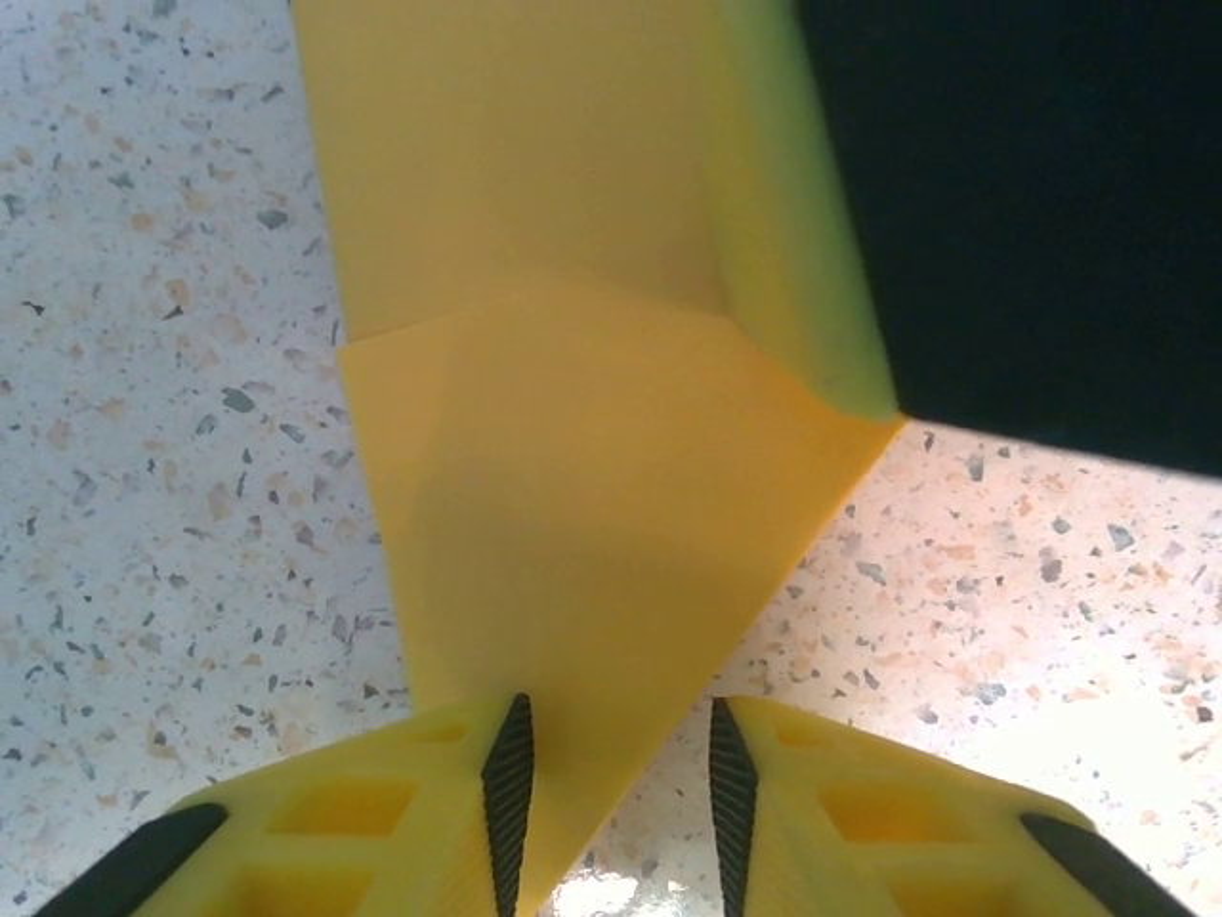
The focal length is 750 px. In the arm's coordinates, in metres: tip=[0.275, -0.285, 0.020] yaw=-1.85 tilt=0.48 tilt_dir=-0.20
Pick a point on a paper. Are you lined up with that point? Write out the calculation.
Paper: pixel (573, 516)
Where the gripper would land: (623, 708)
Offset right in the image ≈ -0.007 m
Offset up in the image ≈ 0.026 m
Image right, in the arm's axes = (cos(yaw), sin(yaw)) = (cos(-1.85), sin(-1.85)) = (-0.276, -0.961)
Image up, in the arm's axes = (-sin(yaw), cos(yaw)) = (0.961, -0.276)
Move = offset right * image right + offset up * image up = -0.007 * (-0.276, -0.961) + 0.026 * (0.961, -0.276) = (0.027, 0.000) m
Target = tip + move = (0.275, -0.285) + (0.027, 0.000) = (0.302, -0.285) m
Distance to move = sqrt(0.027^2 + 0.000^2) = 0.027 m
Lined up (within 0.02 m)? 0.027 >= 0.02, so no
